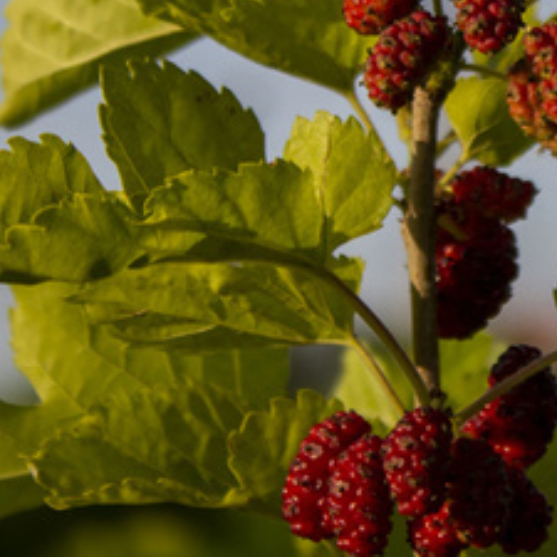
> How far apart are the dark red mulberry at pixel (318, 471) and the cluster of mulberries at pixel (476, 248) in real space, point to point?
About 5.0 centimeters
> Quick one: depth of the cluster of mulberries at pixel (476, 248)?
About 35.1 centimeters
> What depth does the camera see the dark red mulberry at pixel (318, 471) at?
About 32.2 centimeters
